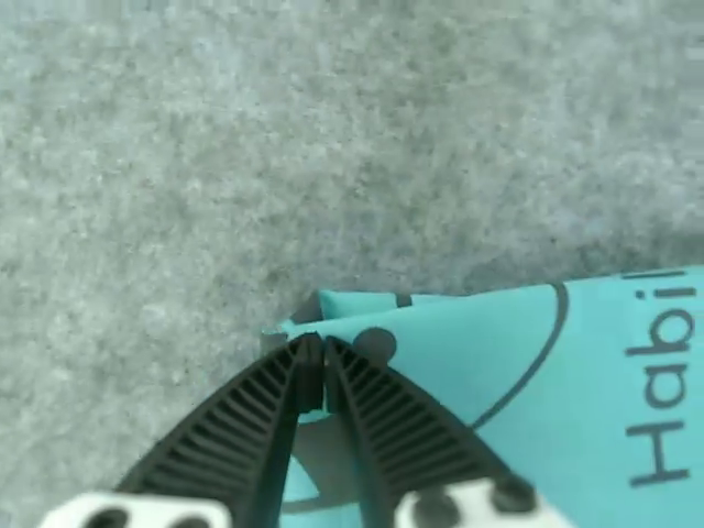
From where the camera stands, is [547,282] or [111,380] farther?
[547,282]

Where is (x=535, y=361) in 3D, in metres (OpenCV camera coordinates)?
(0.051, 0.026, 0.137)

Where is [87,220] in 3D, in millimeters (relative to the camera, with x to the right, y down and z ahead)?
(-72, -12, 136)

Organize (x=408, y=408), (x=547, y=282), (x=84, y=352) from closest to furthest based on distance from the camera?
(x=408, y=408)
(x=84, y=352)
(x=547, y=282)

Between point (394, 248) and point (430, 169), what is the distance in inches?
1.04

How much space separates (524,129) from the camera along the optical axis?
0.512 feet

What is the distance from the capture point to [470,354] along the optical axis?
0.136 meters

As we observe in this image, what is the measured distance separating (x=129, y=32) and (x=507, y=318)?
0.132 m

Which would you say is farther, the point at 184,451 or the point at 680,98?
the point at 680,98

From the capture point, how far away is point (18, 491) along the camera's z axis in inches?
5.13

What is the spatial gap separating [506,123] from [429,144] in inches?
1.02

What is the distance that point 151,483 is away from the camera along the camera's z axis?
0.262 feet

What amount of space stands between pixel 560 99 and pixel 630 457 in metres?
0.108

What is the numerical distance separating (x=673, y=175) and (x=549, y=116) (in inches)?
1.84

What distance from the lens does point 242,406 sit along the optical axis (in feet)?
0.331

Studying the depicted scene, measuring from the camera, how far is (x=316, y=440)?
0.443ft

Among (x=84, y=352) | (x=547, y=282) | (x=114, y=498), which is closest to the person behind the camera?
(x=114, y=498)

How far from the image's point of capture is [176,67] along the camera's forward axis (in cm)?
14.2

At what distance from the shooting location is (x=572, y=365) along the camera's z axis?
13.8cm

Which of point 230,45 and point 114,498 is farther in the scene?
point 230,45

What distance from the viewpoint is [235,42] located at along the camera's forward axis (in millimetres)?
144

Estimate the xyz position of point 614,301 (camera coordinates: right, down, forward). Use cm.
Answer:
(7.2, 1.0, 13.7)

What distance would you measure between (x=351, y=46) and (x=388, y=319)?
0.270ft
